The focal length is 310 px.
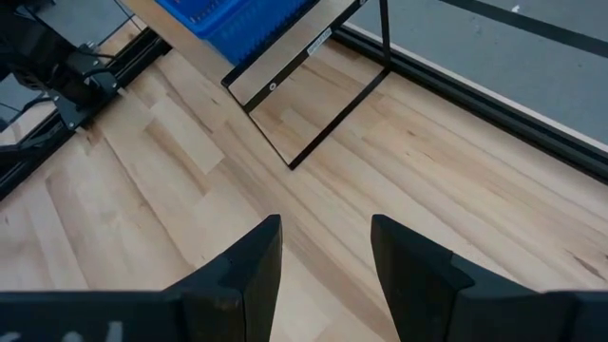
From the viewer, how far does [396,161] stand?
38.4cm

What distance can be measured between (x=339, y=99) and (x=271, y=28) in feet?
0.573

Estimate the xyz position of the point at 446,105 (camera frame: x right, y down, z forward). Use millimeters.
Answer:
(186, -86, 394)

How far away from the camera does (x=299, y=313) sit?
0.346m

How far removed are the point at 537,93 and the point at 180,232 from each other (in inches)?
54.44

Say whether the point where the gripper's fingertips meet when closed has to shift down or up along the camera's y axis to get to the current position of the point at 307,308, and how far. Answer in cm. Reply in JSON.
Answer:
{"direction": "down", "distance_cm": 13.3}

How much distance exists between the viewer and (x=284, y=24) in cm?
30.4

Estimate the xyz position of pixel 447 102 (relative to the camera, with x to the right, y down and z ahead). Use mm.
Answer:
(189, -91, 395)

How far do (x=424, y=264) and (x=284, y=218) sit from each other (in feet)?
1.093

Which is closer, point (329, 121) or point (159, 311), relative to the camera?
point (159, 311)

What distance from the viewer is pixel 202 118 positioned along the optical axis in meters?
0.512

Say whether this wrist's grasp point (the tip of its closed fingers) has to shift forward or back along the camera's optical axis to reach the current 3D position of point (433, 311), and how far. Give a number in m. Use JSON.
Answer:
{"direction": "back", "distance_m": 0.042}

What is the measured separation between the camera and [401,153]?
0.386 m

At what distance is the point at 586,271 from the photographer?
0.288 metres

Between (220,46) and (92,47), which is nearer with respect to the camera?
(220,46)

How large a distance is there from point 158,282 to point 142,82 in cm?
39.4

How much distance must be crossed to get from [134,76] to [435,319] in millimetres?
694

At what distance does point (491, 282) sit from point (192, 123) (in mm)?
515

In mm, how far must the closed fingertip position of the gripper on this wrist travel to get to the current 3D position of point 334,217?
273

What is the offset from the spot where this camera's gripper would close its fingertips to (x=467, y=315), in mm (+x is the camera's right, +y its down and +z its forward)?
(20, 8, -53)

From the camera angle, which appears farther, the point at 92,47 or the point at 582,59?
the point at 582,59

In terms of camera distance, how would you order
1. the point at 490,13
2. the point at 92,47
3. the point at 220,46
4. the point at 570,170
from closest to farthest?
the point at 220,46, the point at 570,170, the point at 92,47, the point at 490,13

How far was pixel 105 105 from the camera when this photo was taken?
0.603m

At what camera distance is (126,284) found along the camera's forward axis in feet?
1.399

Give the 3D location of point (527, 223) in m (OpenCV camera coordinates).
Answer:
(0.234, 0.053, 0.316)

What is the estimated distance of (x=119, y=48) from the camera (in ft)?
2.179

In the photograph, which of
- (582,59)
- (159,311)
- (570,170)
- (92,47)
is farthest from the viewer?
(582,59)
